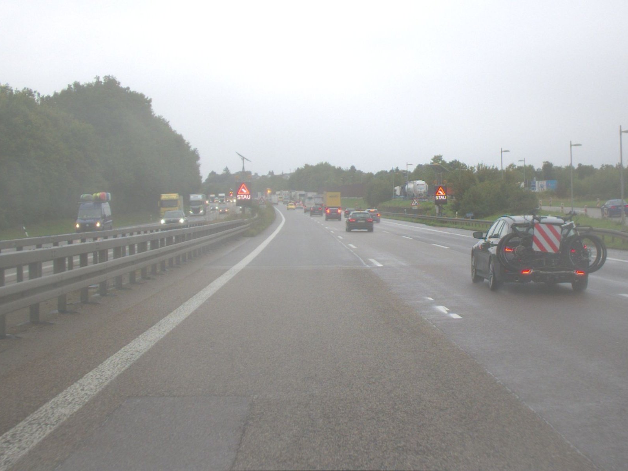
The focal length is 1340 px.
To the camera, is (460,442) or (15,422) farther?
(15,422)

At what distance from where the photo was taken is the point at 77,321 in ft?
61.5

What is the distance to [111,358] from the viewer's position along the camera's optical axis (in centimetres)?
1376

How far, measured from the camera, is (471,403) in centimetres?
1071

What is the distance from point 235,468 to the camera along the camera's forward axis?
312 inches

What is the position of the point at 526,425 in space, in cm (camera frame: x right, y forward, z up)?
(153, 964, -136)

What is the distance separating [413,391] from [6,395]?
341 cm

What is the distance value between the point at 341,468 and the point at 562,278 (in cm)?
1570

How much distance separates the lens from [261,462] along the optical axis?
8.14 m

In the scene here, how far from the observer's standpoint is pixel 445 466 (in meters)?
8.19

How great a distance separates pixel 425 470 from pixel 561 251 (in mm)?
15628

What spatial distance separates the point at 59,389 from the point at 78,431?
8.02 feet

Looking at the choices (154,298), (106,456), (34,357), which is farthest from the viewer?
(154,298)

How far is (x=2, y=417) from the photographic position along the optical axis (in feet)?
32.8

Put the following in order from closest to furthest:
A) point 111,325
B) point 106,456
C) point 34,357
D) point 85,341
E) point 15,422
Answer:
point 106,456 → point 15,422 → point 34,357 → point 85,341 → point 111,325

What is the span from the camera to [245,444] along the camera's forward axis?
8.95 m

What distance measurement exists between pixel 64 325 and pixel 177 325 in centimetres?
150

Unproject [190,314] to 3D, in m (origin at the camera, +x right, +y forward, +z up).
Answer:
(-1.81, 19.72, -1.15)

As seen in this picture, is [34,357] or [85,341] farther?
[85,341]

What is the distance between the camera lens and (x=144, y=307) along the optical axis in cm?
2135

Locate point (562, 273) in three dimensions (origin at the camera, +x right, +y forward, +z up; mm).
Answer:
(4283, 23158, -657)

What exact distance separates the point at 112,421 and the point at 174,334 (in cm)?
682

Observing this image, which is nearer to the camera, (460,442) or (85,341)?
(460,442)
